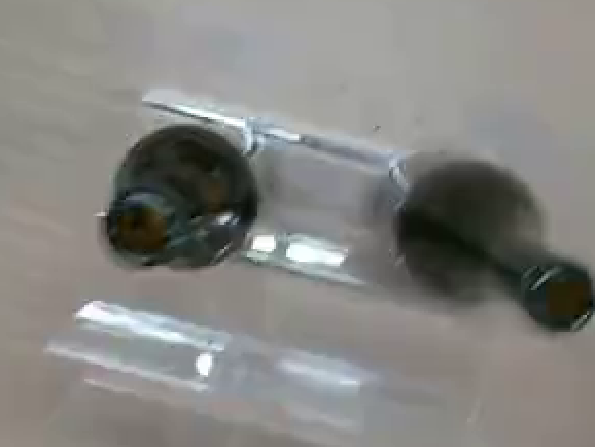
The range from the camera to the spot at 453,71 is 0.620 meters.
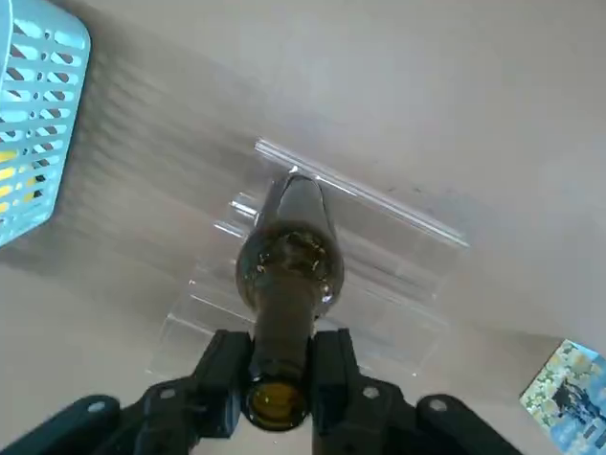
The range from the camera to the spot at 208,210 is 0.477 meters.
